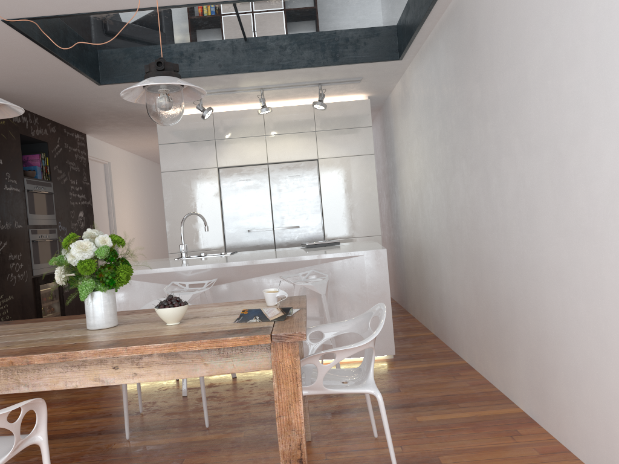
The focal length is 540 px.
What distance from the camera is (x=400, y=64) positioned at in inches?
196

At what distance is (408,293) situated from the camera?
6034mm

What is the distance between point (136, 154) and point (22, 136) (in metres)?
3.58

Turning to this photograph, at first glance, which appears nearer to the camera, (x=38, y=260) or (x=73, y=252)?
(x=73, y=252)

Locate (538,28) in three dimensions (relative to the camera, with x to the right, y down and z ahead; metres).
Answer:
(1.01, -0.89, 2.36)

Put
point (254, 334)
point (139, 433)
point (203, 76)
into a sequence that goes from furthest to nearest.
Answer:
point (203, 76)
point (139, 433)
point (254, 334)

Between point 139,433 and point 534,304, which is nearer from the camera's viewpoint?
point 534,304

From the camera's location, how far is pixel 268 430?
9.68 ft

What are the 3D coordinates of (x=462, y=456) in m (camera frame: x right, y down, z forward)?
(0.69, 1.02, 2.44)

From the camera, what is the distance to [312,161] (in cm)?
601

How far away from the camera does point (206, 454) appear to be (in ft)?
8.89

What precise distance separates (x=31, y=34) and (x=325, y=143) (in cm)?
319

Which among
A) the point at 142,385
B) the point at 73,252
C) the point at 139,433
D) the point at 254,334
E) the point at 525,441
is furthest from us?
the point at 142,385

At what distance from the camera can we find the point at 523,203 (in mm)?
2684

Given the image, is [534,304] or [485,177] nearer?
[534,304]

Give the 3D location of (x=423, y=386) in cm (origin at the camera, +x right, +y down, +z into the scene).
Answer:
(74, 100, 346)

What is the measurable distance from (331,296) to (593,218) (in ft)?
7.69

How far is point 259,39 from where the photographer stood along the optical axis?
15.6ft

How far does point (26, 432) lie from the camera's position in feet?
10.6

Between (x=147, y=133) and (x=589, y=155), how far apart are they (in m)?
6.19

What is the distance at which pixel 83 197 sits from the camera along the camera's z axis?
21.9 feet

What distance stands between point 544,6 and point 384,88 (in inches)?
142

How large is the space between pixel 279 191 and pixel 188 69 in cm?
176
